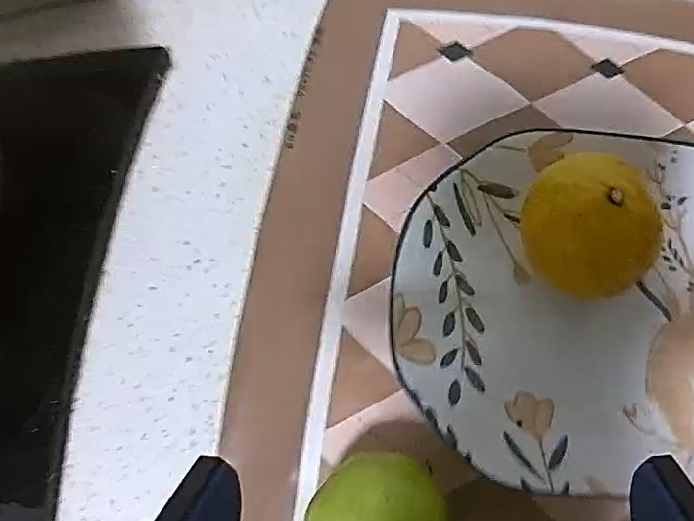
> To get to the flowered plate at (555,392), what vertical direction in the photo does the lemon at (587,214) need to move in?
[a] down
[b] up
a
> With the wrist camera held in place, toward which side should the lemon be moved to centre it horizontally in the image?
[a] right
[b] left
b
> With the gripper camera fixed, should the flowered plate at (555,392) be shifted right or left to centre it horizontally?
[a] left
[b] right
a
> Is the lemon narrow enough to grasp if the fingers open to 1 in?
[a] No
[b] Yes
a
